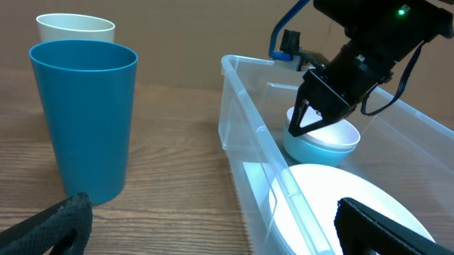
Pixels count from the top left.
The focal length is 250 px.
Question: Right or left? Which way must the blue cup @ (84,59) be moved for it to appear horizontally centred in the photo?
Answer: right

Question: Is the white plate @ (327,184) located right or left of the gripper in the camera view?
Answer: right

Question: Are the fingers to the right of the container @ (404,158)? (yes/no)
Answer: No.

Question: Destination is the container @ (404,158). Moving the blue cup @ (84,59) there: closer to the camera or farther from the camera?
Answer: farther

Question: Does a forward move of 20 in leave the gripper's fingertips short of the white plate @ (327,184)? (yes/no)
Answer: No.

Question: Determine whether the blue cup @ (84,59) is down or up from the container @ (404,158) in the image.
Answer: up

